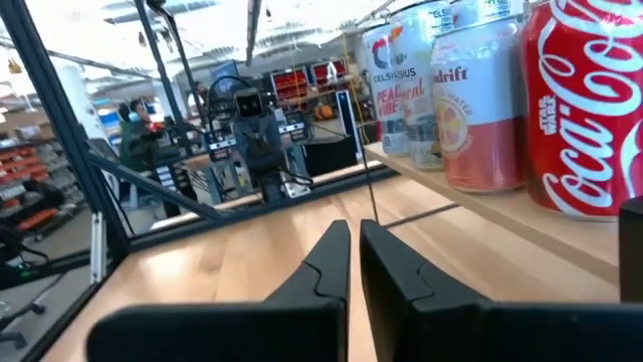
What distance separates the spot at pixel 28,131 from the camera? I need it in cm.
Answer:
Approximately 455.3 cm.
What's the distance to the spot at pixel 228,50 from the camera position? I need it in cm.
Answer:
Approximately 435.9 cm.
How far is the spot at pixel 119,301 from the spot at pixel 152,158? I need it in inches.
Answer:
Approximately 64.5 in.
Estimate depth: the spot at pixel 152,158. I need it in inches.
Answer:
Approximately 77.9 in.
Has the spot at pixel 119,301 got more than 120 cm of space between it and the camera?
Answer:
No.
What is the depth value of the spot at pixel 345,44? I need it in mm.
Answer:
Approximately 4371 mm.
